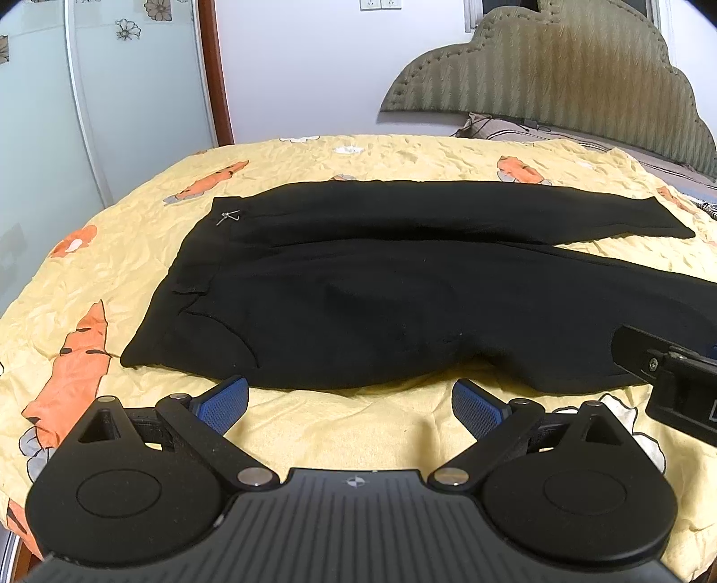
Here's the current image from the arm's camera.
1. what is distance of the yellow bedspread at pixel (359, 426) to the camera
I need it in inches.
7.1
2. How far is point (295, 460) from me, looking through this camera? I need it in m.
0.164
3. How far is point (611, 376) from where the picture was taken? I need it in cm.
16.3
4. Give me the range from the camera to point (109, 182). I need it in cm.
74.0
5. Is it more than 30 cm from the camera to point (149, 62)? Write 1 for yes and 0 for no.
1
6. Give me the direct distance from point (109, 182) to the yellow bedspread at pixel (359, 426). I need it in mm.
1005
